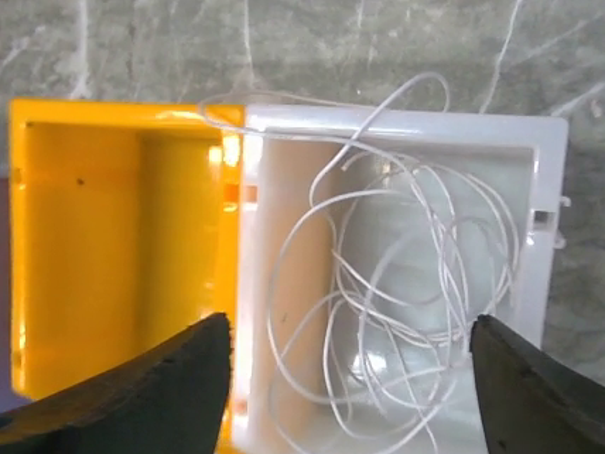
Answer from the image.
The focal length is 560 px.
To come in line with the stationary gripper, must the yellow bin at [125, 188] move to the left? Answer: no
Would the fingertips overshoot the yellow bin at [125, 188] if the gripper advanced 60 millimeters? Answer: no
